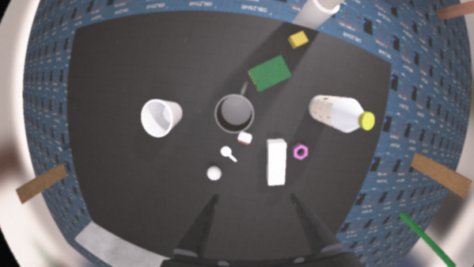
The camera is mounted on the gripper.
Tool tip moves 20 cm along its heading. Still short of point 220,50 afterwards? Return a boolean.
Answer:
true
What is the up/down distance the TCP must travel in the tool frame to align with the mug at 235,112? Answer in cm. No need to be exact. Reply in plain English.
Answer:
From the hand camera's perspective, the mug at 235,112 is offset from the gripper centerline by 5 cm up.
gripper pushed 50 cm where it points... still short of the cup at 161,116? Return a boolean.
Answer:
false
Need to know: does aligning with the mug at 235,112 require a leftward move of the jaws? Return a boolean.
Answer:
true
